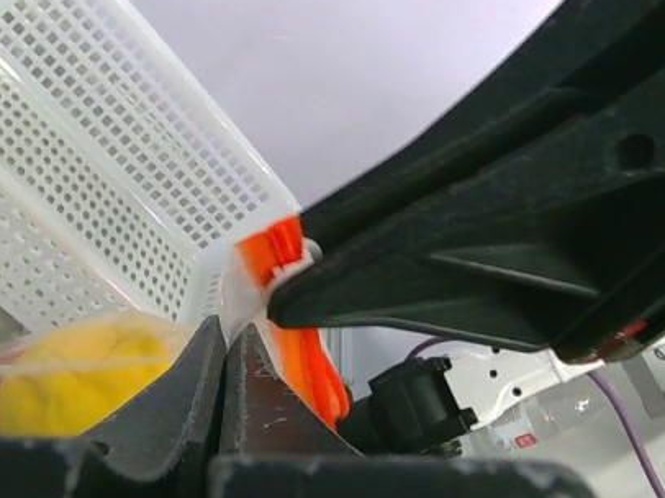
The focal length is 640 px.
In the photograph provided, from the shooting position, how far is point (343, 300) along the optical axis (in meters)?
0.147

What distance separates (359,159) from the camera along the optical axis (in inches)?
30.59

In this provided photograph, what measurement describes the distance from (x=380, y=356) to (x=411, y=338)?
0.202ft

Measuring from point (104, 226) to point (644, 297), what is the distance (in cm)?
41.1

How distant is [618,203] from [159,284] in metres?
0.415

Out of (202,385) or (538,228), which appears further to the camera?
(538,228)

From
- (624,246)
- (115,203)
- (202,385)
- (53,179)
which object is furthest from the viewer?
(115,203)

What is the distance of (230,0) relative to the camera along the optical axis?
2.204ft

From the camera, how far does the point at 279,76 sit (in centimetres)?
71.8

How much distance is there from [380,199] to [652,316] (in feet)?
0.250

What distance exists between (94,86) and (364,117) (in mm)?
340

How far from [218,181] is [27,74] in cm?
17.5

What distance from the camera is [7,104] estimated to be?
1.496 feet

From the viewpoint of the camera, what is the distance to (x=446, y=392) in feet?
1.767

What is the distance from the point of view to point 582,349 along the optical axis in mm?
172

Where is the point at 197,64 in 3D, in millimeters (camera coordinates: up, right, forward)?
(206, -152, 707)

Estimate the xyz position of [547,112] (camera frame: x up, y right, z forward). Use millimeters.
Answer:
(29, 45, 143)

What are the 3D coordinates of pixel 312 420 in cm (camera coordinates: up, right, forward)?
(-2.3, -0.3, 8.7)

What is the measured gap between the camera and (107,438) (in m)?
0.076

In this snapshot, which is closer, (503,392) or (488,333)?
(488,333)

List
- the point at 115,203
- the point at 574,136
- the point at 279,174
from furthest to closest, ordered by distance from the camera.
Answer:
the point at 279,174
the point at 115,203
the point at 574,136

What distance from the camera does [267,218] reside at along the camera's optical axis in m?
0.571

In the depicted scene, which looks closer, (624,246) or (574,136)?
(574,136)
